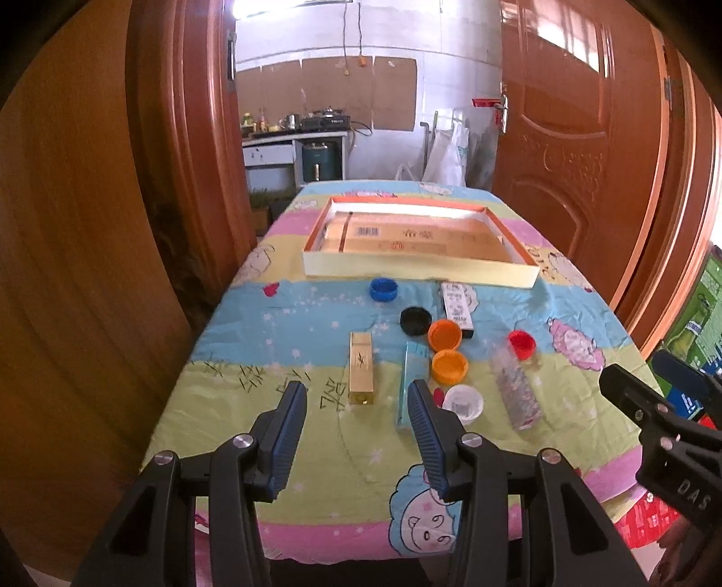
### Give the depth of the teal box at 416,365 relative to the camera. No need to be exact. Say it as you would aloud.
Two hundred sixteen millimetres.

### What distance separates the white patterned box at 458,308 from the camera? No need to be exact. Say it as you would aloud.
Two hundred seventy millimetres.

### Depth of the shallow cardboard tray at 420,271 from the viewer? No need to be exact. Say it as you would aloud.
Three hundred fifteen millimetres.

